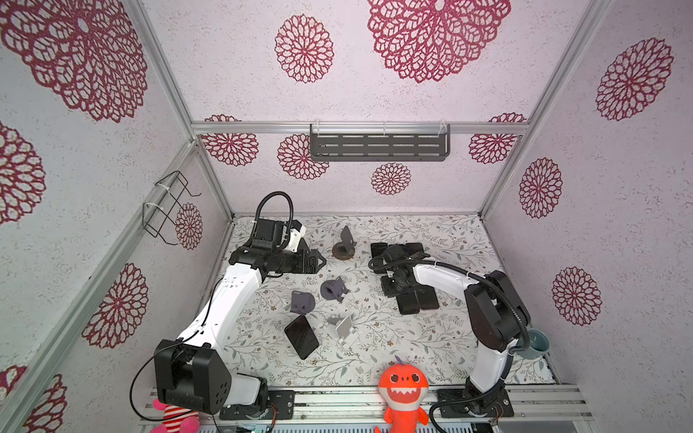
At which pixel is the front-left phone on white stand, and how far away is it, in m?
(301, 336), 1.041 m
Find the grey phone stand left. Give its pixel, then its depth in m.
(303, 303), 0.906 m
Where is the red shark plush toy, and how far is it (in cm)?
(404, 386), 70.7 cm
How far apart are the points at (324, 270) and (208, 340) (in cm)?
64.3
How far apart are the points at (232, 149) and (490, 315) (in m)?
1.01
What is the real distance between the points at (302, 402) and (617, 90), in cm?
116.3
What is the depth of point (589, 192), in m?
0.75
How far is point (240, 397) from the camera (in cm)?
58.3
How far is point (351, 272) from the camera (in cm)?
104.1
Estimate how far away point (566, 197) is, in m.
0.83
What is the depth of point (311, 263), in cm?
71.8
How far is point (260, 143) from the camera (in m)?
1.01
